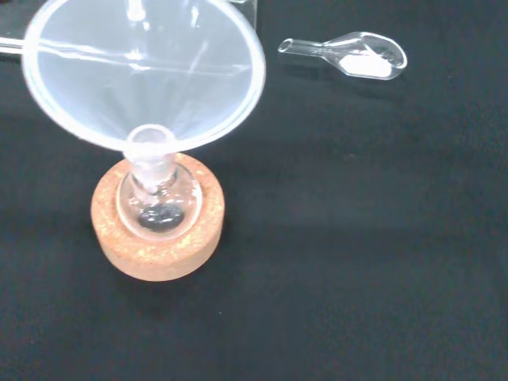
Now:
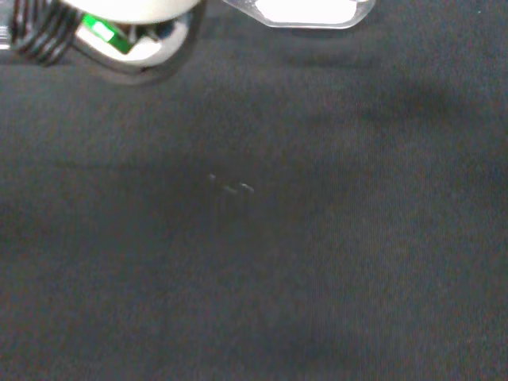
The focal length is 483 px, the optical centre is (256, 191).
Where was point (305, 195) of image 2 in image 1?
[383, 161]
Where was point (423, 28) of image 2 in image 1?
[424, 83]
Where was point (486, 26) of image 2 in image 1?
[453, 85]
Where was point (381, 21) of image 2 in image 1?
[403, 78]
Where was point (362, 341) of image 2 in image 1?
[420, 223]
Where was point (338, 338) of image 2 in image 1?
[409, 222]
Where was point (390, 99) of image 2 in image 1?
[414, 117]
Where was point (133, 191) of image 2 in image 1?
[298, 156]
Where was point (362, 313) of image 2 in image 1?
[418, 212]
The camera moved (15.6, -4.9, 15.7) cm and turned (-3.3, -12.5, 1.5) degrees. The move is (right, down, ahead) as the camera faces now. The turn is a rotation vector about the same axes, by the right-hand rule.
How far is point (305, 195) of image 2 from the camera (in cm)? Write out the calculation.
In image 1: (383, 161)
Lens distortion: small
Without the rotation = (383, 161) rotated by (3.3, 12.5, -1.5) degrees = (504, 124)
Parallax in x = 504 − 305 = 199 px
Pixels from centre = 504 − 256 = 248 px
Depth = (focal length × move right − pixels from centre × move ahead) ÷ parallax = (483 × 15.6 − 248 × 15.7) ÷ 199 = (7534.8 − 3893.6) ÷ 199 = 3641.2 ÷ 199 = 18.3 cm
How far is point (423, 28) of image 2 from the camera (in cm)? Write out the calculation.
In image 1: (424, 83)
Lens distortion: small
Without the rotation = (424, 83) rotated by (3.3, 12.5, -1.5) degrees = (554, 33)
Parallax in x = 554 − 423 = 131 px
Pixels from centre = 554 − 256 = 298 px
Depth = (focal length × move right − pixels from centre × move ahead) ÷ parallax = (483 × 15.6 − 298 × 15.7) ÷ 131 = (7534.8 − 4678.6) ÷ 131 = 2856.2 ÷ 131 = 21.8 cm
